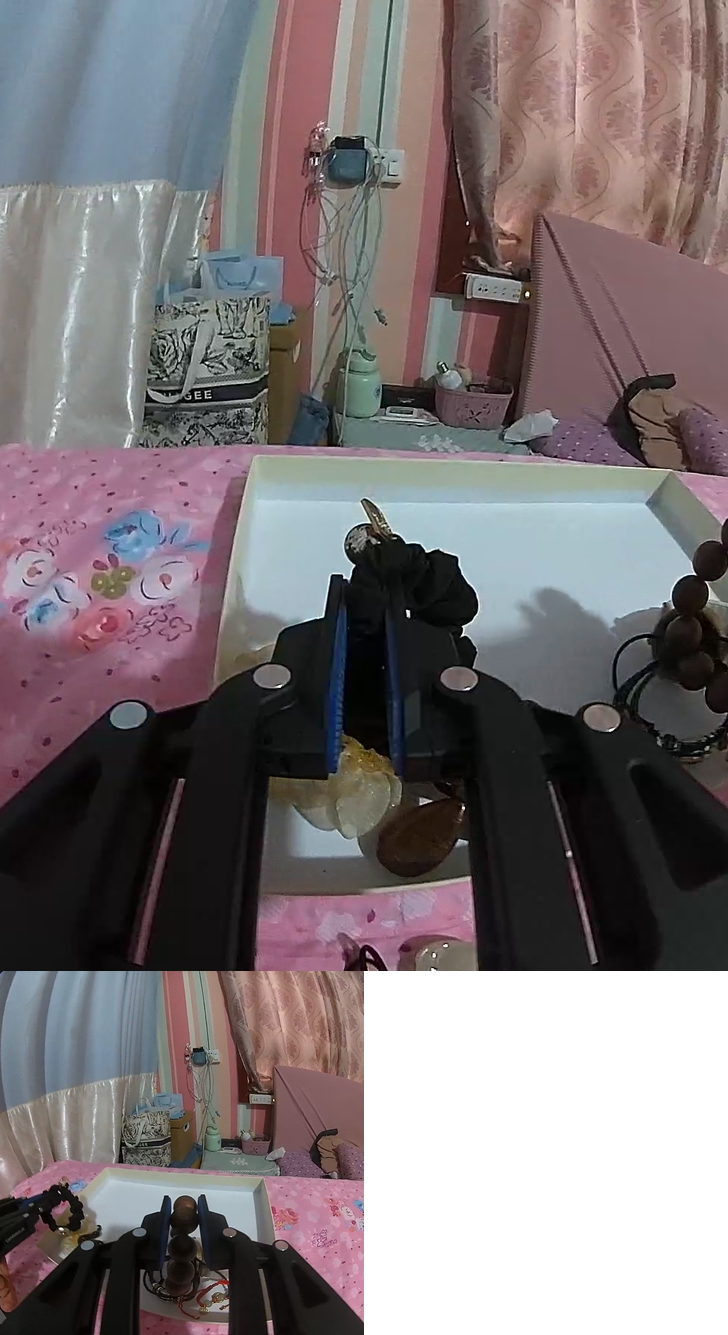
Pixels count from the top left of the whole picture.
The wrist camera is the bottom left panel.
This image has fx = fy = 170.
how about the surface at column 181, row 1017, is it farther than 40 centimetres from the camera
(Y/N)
Y.
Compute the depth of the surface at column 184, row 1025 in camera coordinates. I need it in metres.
0.921 metres.
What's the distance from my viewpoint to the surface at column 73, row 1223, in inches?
7.8 inches.
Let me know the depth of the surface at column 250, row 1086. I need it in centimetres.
99.8 centimetres.
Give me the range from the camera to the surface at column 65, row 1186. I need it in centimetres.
18.2 centimetres.
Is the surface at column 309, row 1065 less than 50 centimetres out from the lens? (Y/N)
N.
